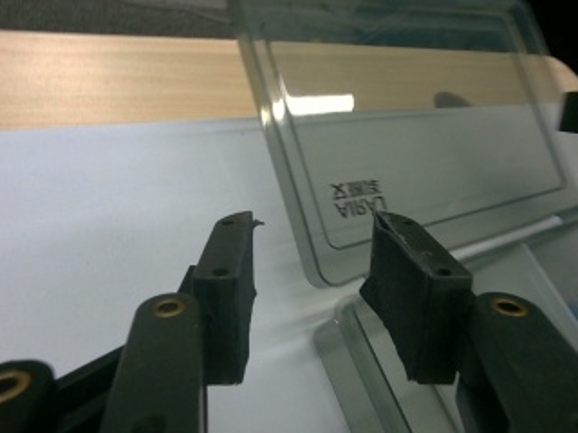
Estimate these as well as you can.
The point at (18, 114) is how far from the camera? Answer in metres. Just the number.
0.204
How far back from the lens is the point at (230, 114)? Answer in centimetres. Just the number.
25.3
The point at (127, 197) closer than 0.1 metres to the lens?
no
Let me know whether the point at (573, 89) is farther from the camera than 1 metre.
no
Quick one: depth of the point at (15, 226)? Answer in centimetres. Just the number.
15.2
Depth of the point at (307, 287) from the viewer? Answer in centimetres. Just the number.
18.2
